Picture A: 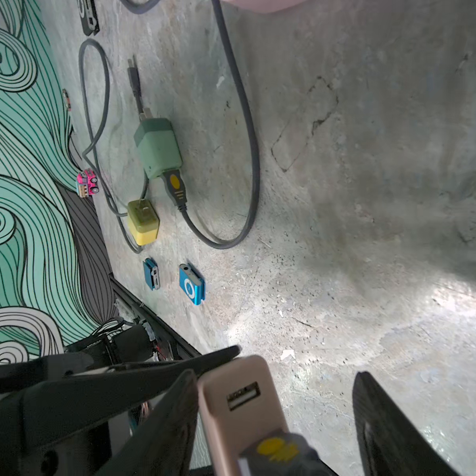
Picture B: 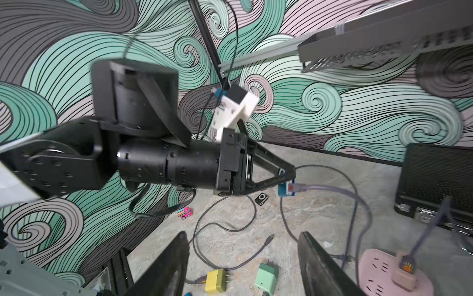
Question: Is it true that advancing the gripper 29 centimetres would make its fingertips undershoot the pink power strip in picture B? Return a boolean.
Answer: False

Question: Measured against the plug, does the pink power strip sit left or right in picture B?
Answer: Right

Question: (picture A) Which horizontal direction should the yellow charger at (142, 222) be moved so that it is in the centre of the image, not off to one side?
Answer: Right

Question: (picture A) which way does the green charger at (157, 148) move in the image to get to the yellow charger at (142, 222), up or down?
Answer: Down

